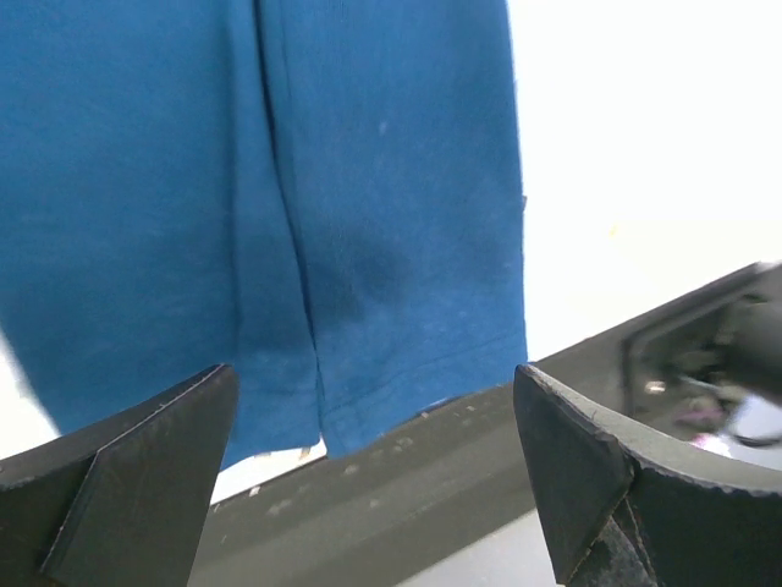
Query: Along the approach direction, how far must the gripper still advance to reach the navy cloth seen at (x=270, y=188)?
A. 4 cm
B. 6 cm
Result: B. 6 cm
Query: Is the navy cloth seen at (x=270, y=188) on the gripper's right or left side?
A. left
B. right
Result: A. left
